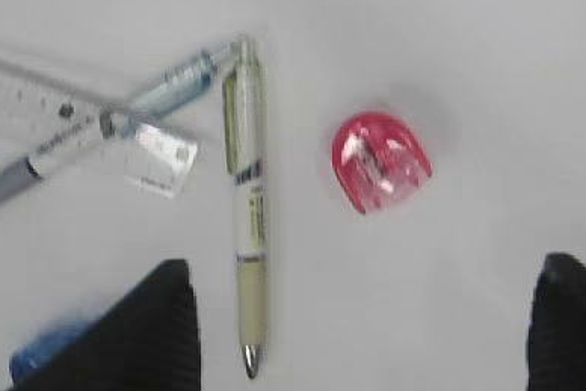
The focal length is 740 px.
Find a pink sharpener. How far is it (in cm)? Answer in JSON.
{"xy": [381, 162], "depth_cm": 30.5}
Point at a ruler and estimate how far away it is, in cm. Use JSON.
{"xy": [26, 106], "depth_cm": 30.6}
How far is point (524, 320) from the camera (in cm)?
32.7
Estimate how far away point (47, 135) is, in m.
0.305
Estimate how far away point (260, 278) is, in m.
0.313
